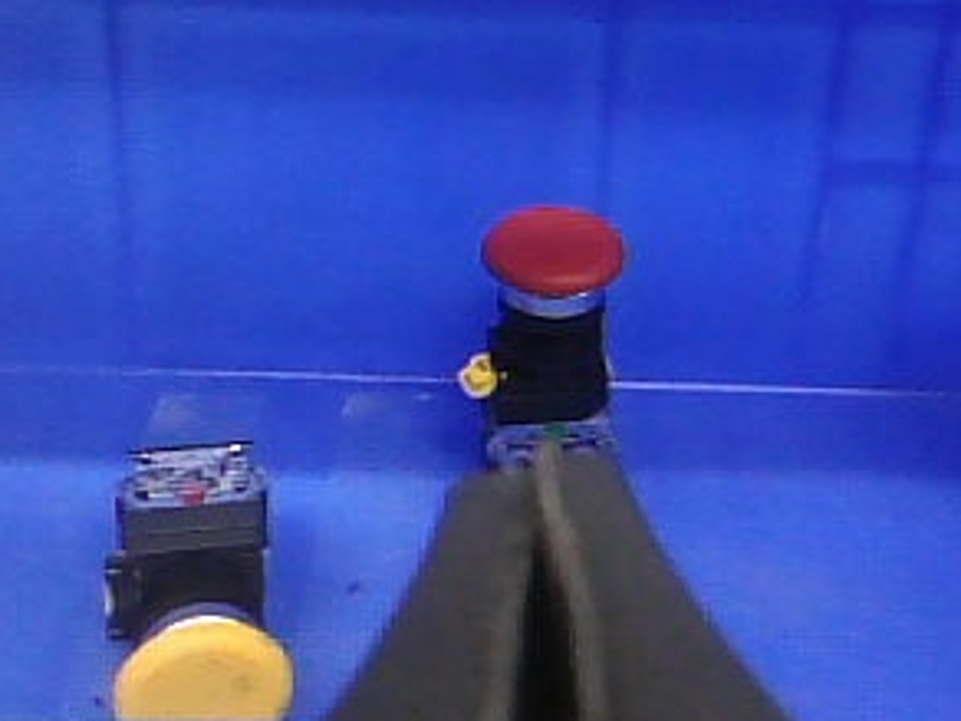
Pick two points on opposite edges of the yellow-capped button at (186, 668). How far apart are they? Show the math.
Real size ≈ 3.4 cm
Endpoints: (120, 668), (294, 668)
Size in the image = 294 − 120 = 174 px
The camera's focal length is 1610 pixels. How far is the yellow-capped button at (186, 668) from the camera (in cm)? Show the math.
Depth = focal length × real size ÷ size in the image = 1610 × 3.4 ÷ 174 = 31.5 cm
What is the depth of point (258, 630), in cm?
33.2
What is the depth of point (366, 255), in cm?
44.0
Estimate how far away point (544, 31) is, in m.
0.41
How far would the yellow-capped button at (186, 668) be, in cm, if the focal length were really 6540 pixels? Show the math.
Depth = focal length × real size ÷ size in the image = 6540 × 3.4 ÷ 174 = 127.8 cm
